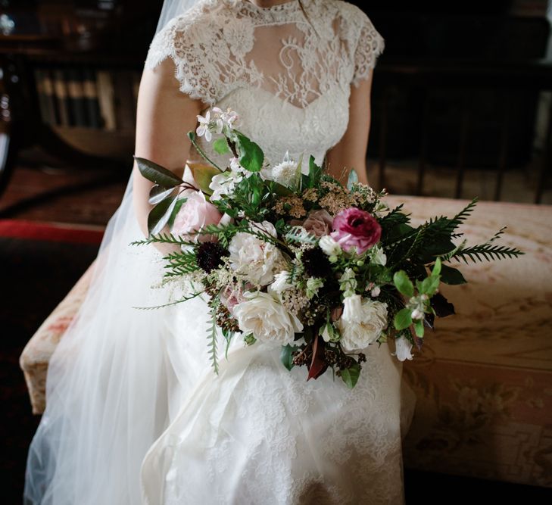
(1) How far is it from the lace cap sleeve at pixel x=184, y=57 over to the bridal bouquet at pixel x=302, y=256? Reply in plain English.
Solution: A string stretched from the lace cap sleeve at pixel x=184, y=57 to the bridal bouquet at pixel x=302, y=256 would measure 1.7 ft.
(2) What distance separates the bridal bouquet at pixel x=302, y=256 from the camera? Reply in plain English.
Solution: Measured from the camera, the bridal bouquet at pixel x=302, y=256 is 4.3 ft away.
